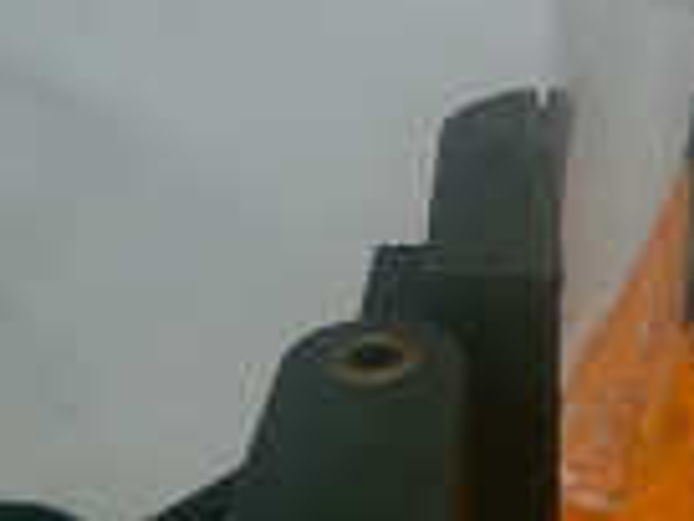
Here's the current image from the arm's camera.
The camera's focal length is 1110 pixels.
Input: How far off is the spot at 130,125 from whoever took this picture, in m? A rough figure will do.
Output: Around 0.36 m.
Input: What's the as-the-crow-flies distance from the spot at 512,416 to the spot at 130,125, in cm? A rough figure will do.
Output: I get 29 cm.
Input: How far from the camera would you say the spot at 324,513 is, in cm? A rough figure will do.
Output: Maybe 6 cm.
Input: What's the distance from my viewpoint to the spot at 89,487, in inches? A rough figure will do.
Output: The camera is 10 in from the spot at 89,487.
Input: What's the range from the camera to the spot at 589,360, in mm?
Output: 93 mm or so.
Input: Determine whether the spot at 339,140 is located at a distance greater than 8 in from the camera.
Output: Yes
